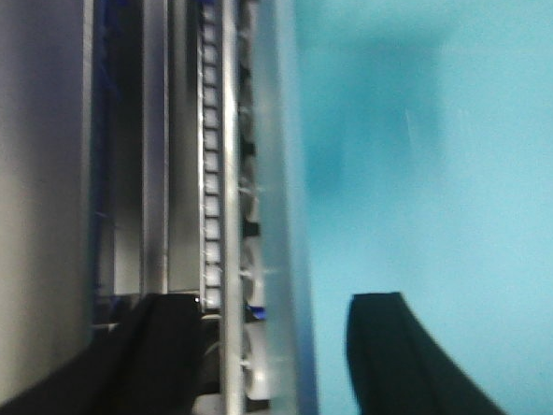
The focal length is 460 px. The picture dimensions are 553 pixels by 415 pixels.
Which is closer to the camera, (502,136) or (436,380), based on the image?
(436,380)

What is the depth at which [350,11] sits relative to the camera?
0.199m

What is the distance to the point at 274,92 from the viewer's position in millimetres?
126

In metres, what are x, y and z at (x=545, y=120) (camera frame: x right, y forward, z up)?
(0.124, 0.215, 0.040)

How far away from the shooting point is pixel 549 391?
20.8cm

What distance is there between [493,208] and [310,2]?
123 mm

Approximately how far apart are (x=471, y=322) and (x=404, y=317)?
13.5cm

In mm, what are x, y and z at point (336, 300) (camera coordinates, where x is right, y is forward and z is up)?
(28, 214, -43)

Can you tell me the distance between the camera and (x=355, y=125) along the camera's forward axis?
0.686ft

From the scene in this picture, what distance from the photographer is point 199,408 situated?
27.3 centimetres

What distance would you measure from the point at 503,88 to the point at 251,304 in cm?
16.0

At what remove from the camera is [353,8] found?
0.651ft

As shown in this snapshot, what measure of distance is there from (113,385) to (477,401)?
5.8cm

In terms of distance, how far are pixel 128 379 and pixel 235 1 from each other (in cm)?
20.8

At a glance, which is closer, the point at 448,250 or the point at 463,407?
the point at 463,407

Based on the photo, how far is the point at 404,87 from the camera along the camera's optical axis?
0.694 feet

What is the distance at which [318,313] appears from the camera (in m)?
0.217

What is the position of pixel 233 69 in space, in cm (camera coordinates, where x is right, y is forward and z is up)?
(-2.4, 24.8, 7.5)

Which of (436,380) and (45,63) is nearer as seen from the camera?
(436,380)

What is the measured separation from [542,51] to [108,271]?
0.246 meters

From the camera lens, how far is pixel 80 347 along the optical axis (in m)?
0.220
